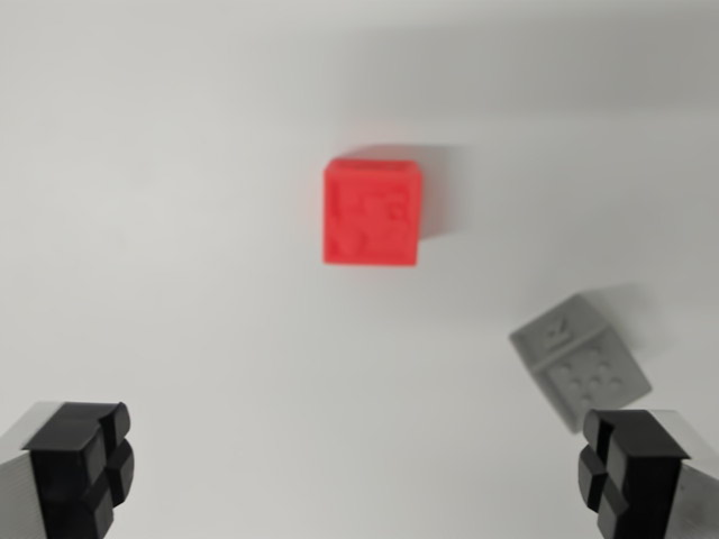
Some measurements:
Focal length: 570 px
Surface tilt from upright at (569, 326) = 3°
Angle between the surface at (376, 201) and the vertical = 89°
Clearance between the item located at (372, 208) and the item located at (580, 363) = 9 centimetres
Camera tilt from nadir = 17°
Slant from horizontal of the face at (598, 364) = 1°
